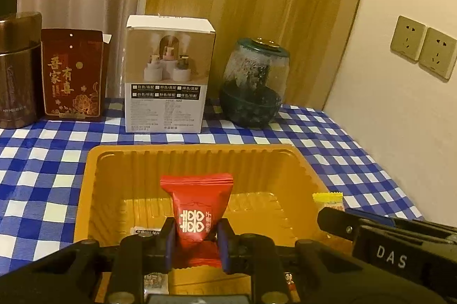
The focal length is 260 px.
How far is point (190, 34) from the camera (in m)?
0.353
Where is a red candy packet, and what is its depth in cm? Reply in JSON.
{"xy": [200, 198], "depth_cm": 15.6}
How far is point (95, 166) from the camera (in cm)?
26.7
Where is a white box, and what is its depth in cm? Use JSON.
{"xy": [169, 51], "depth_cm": 36.4}
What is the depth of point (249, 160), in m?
0.339
